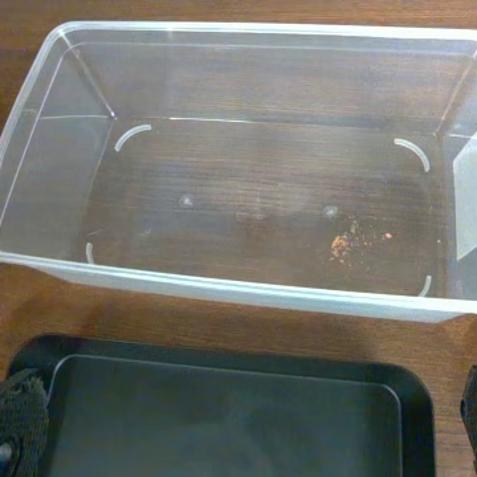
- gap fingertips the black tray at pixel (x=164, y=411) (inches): 9
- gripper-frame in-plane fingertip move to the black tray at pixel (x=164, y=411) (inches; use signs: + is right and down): (-3, 7)
